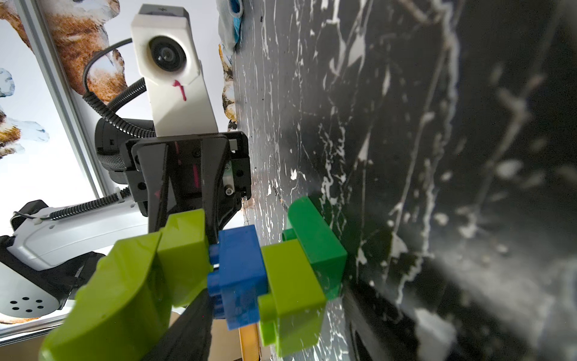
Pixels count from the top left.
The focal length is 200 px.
Operator: Which of the gripper's sides, left or right, faces away from the lime green lego brick at pixel x=115, y=325 from the wrist camera's view? Answer in JSON.
Robot: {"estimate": "right"}
Operator: Someone named the side of the blue brick at pixel x=237, y=283 that the lime green lego brick at pixel x=115, y=325 is on and got it right. Which side did they name, right or left? Answer in JSON.
Robot: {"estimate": "left"}
